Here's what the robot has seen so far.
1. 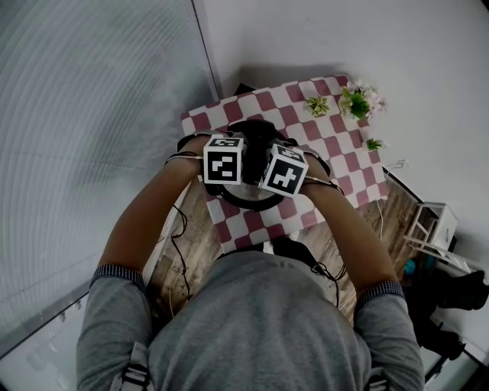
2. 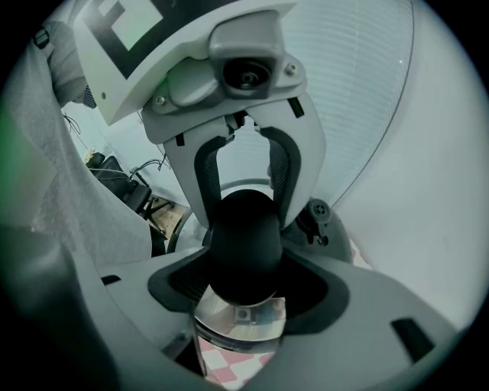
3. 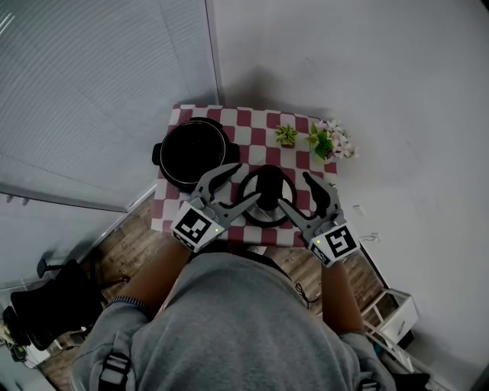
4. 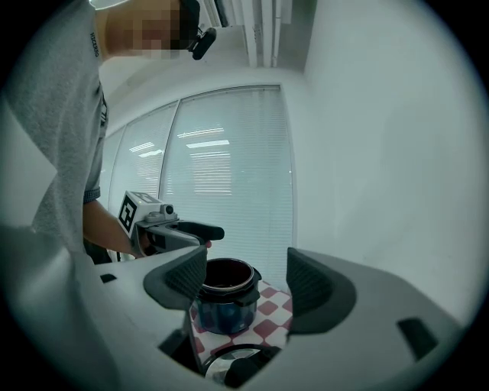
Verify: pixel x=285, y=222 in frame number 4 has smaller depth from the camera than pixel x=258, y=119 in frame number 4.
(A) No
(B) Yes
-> B
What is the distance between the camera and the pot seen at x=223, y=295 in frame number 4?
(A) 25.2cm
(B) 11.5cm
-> A
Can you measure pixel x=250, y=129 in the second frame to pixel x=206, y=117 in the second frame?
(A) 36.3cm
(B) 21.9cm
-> A
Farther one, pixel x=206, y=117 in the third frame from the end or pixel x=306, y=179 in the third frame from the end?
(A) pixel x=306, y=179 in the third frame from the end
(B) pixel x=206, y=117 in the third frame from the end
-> A
